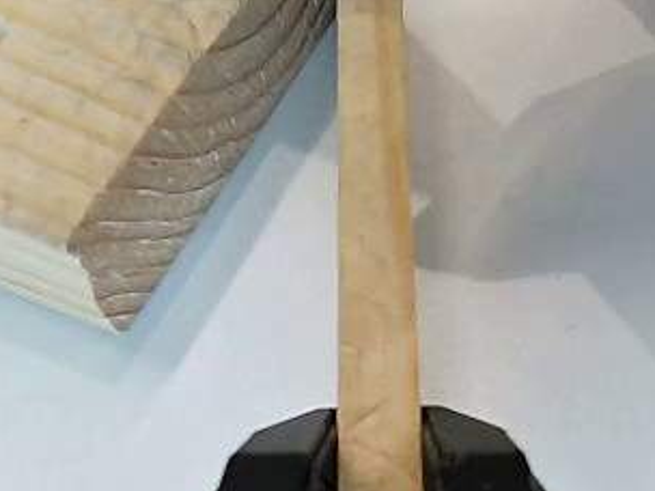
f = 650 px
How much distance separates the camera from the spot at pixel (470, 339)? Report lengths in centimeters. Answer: 10.7
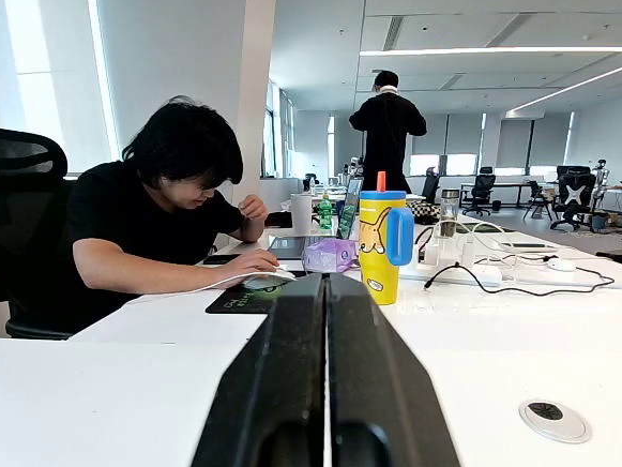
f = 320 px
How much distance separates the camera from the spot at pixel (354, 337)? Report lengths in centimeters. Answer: 6.2
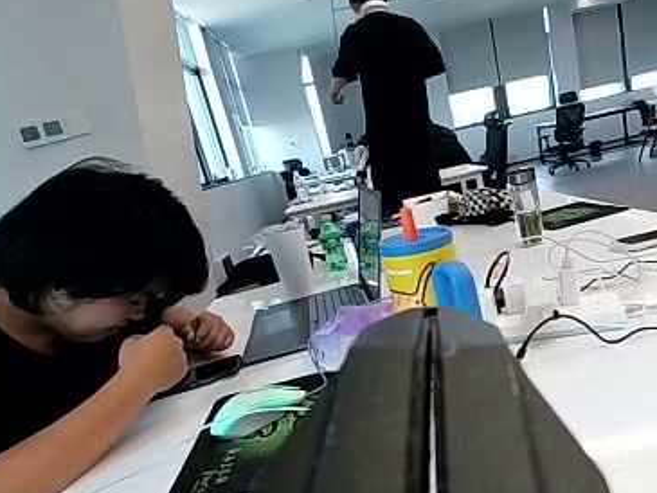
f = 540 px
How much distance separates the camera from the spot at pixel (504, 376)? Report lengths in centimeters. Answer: 6.8
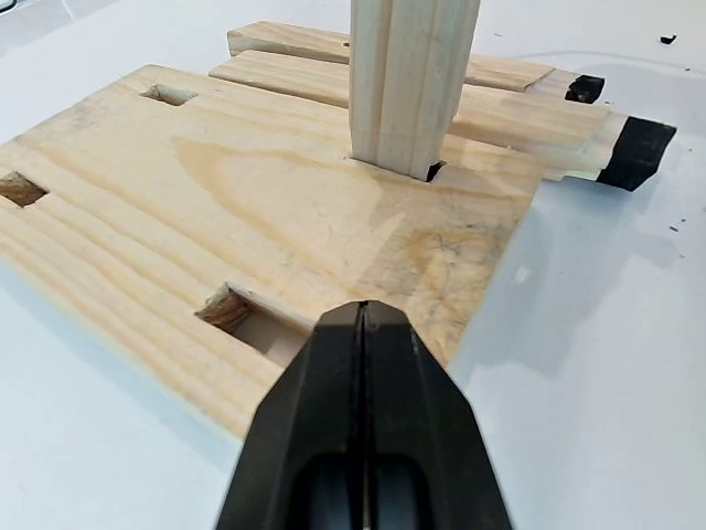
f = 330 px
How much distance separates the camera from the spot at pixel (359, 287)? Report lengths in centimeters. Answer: 10.4
